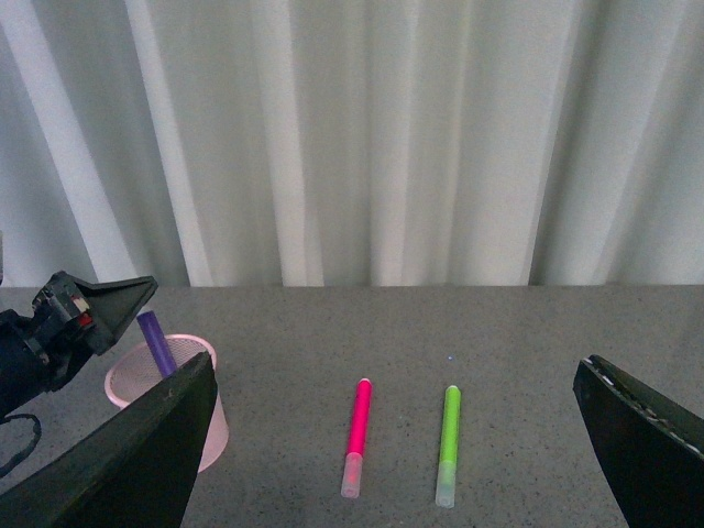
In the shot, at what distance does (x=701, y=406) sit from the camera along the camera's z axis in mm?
451

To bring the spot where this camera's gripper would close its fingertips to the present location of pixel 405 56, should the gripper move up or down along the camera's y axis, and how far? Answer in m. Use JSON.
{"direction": "up", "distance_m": 0.271}

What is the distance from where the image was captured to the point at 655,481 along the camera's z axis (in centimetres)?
7.6

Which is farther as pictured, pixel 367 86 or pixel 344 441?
pixel 367 86

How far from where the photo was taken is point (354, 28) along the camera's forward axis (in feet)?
1.725

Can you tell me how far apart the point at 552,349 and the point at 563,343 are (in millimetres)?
20

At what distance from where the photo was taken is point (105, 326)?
301mm

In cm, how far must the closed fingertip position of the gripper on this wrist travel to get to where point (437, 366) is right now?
43.0

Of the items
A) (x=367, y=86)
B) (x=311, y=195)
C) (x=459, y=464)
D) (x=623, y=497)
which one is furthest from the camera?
(x=311, y=195)

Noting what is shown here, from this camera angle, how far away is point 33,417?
45.5 centimetres

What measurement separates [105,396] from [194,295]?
0.672 feet

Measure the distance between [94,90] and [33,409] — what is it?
388 mm

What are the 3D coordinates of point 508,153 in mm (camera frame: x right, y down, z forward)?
(205, -151, 569)

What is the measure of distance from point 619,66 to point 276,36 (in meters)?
0.405

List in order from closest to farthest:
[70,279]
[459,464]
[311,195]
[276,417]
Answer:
[70,279] → [459,464] → [276,417] → [311,195]

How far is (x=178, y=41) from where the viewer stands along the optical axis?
1.629ft

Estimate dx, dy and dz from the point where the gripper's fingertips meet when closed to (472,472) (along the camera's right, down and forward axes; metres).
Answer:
(0.100, 0.159, 0.289)

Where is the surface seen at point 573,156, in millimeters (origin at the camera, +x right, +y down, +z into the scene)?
(303, -154, 595)

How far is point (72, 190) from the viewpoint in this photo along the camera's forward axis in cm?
59.9

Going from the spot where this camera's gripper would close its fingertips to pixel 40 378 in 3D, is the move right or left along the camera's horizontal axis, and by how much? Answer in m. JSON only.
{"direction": "left", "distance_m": 0.217}

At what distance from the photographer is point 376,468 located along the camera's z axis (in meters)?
0.397

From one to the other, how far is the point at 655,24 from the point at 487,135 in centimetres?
20.5

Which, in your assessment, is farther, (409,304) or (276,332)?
(409,304)

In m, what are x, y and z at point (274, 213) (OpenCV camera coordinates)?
(-0.111, -0.079, 0.627)

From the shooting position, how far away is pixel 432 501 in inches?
14.51

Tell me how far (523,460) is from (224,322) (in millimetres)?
396
